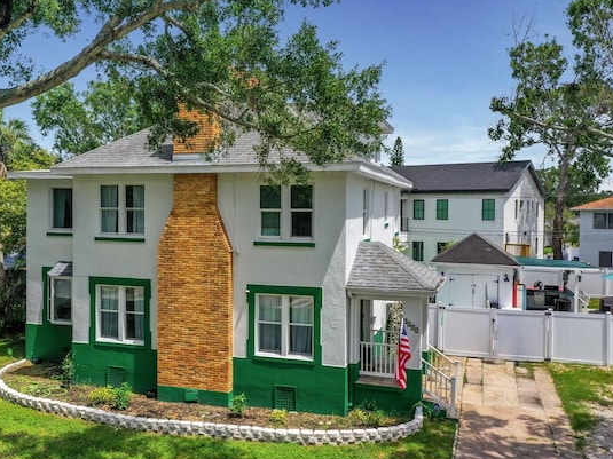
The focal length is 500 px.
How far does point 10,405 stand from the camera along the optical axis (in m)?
12.8

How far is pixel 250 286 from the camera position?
1290 centimetres

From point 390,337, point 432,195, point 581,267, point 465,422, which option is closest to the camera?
point 465,422

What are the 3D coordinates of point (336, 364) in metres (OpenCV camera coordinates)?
(0.73, 3.36, 12.33)

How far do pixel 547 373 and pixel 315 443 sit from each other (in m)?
8.94

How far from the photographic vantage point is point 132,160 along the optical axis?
13.6 m

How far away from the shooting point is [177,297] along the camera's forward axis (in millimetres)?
13077

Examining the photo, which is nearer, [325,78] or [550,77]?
[325,78]

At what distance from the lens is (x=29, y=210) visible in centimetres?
1656

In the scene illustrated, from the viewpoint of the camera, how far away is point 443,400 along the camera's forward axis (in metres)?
13.1

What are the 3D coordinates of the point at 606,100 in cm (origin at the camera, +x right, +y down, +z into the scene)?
(732, -316, 1242)

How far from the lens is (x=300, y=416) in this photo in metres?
12.3

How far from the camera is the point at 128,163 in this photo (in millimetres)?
13465

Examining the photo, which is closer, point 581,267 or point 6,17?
point 6,17

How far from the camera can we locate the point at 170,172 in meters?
12.9

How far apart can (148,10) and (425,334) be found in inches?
399

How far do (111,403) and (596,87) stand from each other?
47.8 ft

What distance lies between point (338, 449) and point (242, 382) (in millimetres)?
3317

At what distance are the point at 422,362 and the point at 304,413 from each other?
3280 mm

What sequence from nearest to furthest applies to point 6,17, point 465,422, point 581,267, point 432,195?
point 6,17 < point 465,422 < point 581,267 < point 432,195

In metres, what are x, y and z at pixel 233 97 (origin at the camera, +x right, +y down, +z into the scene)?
(-1.51, -2.70, 10.11)

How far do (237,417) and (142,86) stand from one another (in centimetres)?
832

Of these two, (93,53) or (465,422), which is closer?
(93,53)
